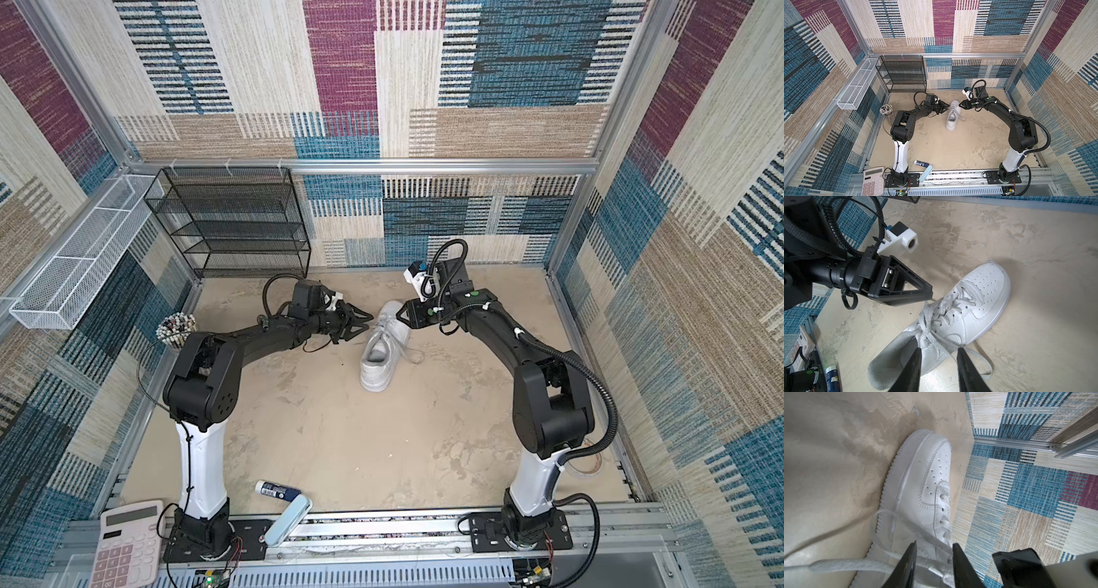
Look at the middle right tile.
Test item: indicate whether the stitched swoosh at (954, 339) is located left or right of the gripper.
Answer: right
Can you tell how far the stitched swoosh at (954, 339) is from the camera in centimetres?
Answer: 18.5
